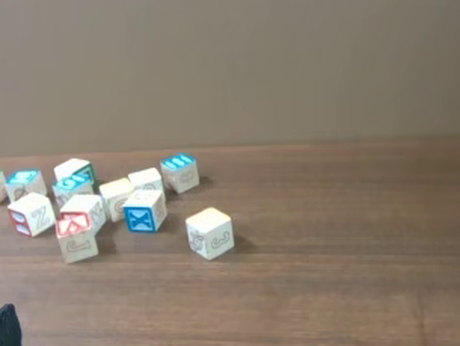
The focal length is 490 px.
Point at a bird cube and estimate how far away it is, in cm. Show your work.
Location: (30, 210)
Edges: (14, 223), (51, 205)
Size in the image = sqrt((51 - 14)**2 + (223 - 205)**2) = 41 px
True size ~ 3.9 cm
Distance from the camera = focal length * true size / size in the image = 490 * 3.9 / 41 = 46.6 cm
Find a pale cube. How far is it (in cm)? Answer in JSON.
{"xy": [115, 191], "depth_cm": 48.6}
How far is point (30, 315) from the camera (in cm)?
37.7
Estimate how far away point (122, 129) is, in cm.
65.2
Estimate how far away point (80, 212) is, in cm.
45.0
